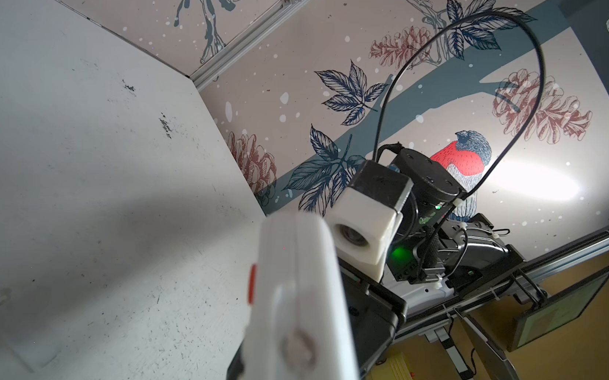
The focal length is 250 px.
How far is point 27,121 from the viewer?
26.1 centimetres

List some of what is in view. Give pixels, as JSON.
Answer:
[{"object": "remote", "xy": [298, 300]}]

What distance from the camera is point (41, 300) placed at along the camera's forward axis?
0.659 feet

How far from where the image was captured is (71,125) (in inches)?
12.19

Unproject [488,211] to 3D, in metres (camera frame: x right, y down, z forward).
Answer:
(0.526, 0.059, 0.759)

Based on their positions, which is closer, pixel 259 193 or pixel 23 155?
pixel 23 155

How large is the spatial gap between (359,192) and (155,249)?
12.81 inches

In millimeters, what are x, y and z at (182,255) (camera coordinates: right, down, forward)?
(-194, 97, 379)

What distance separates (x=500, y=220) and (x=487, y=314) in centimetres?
27.6

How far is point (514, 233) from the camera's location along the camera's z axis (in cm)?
75.8

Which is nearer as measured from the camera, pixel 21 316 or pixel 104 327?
pixel 21 316

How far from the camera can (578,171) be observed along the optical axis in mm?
715

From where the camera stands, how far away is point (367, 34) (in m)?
0.76

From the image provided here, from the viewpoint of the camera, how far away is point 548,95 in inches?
27.64

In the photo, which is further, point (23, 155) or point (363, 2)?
point (363, 2)

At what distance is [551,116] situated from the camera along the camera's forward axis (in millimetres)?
707

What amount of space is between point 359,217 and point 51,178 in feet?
1.09

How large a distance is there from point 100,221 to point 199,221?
0.19 metres
